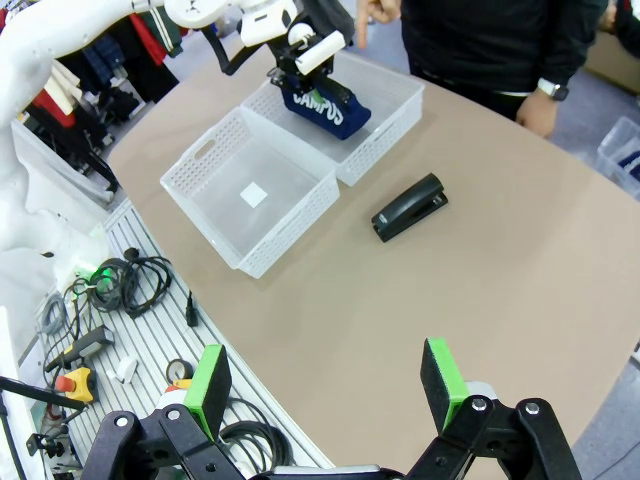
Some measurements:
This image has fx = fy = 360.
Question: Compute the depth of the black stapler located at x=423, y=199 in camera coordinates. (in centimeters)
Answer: ~49.4 centimeters

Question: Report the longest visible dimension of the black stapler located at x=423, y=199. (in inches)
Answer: ~4.6 inches

